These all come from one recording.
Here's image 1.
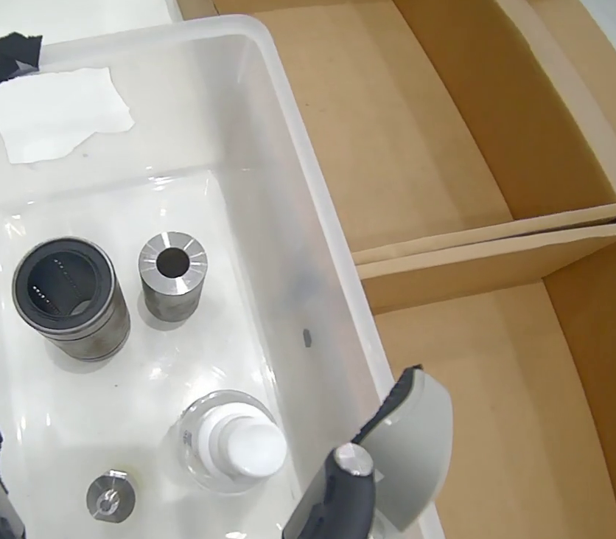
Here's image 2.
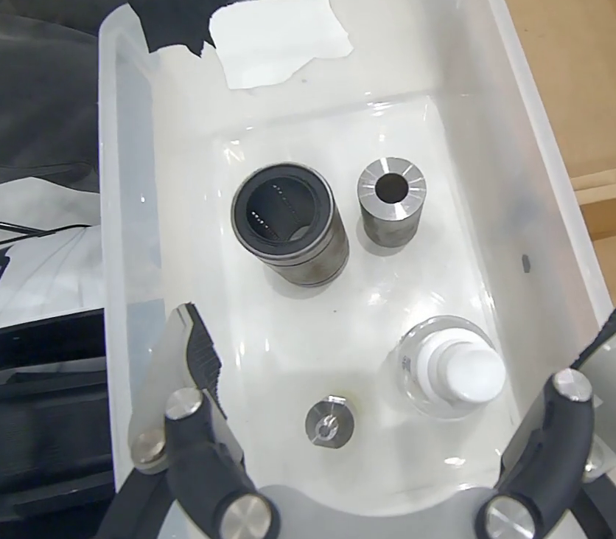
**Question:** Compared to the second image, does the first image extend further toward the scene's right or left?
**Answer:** Right.

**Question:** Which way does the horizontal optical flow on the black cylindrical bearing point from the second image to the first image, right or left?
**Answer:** Left.

